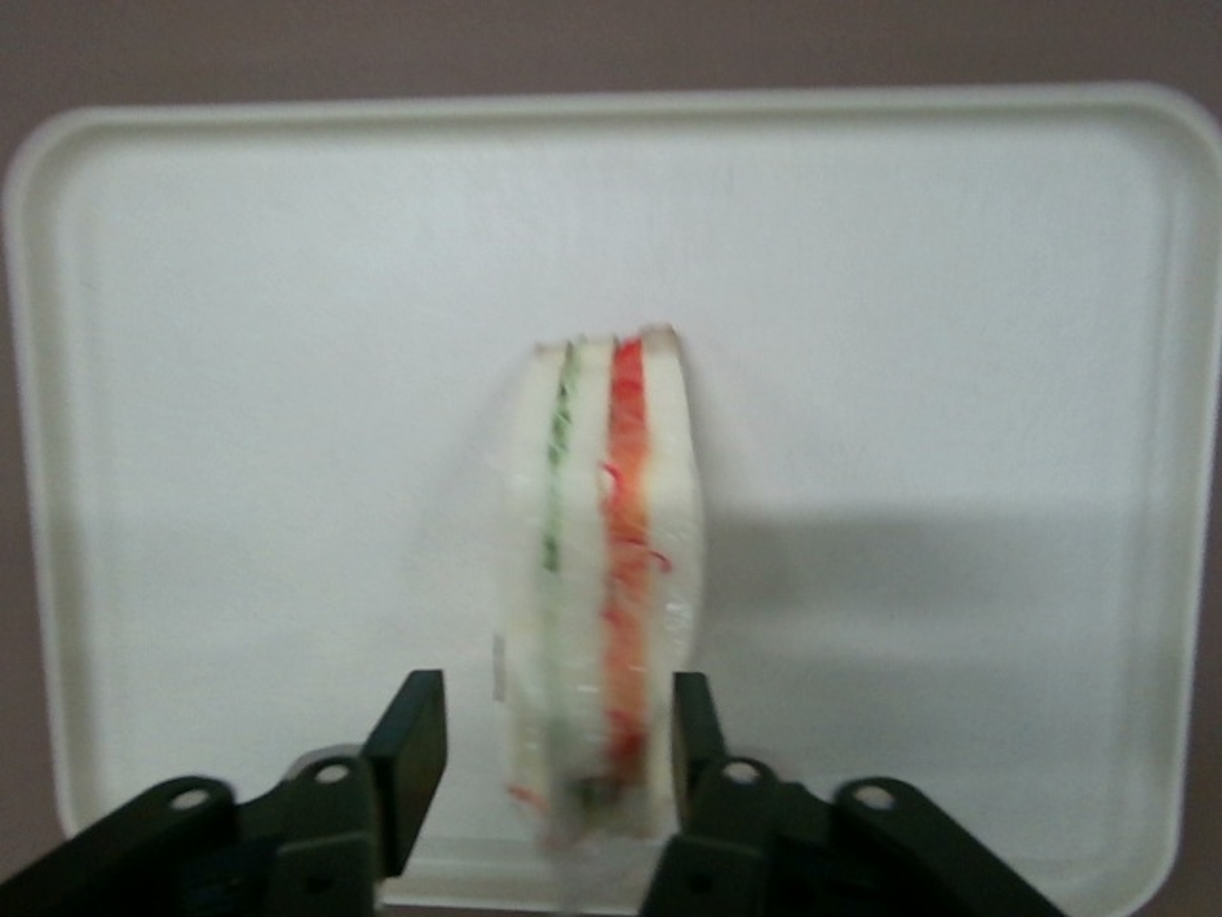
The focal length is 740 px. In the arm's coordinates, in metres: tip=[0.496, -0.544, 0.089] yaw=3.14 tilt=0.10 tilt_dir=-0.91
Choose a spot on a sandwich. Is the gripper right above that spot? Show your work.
Sandwich: pixel (594, 574)
Going straight down, the gripper lands at: (574, 665)
Error right in the image ≈ 0.006 m
Error up in the image ≈ 0.024 m
Image right, in the arm's axes = (cos(yaw), sin(yaw)) = (cos(3.14), sin(3.14)) = (-1.000, 0.002)
Image up, in the arm's axes = (-sin(yaw), cos(yaw)) = (-0.002, -1.000)
Move = error right × image right + error up × image up = 0.006 × (-1.000, 0.002) + 0.024 × (-0.002, -1.000) = (-0.006, -0.024) m
Target = tip + move = (0.496, -0.544) + (-0.006, -0.024) = (0.490, -0.568) m
Length of the move = √((-0.006)² + (-0.024)²) = 0.025 m
Lined up (within 0.02 m)? 0.025 ≥ 0.02, so no
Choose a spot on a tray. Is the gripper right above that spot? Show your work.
Tray: pixel (955, 285)
Going straight down, the gripper lands at: (574, 665)
Error right in the image ≈ 0.117 m
Error up in the image ≈ 0.102 m
Image right, in the arm's axes = (cos(yaw), sin(yaw)) = (cos(3.14), sin(3.14)) = (-1.000, 0.002)
Image up, in the arm's axes = (-sin(yaw), cos(yaw)) = (-0.002, -1.000)
Move = error right × image right + error up × image up = 0.117 × (-1.000, 0.002) + 0.102 × (-0.002, -1.000) = (-0.117, -0.102) m
Target = tip + move = (0.496, -0.544) + (-0.117, -0.102) = (0.379, -0.646) m
Length of the move = √((-0.117)² + (-0.102)²) = 0.155 m
Lined up (within 0.02 m)? 0.155 ≥ 0.02, so no
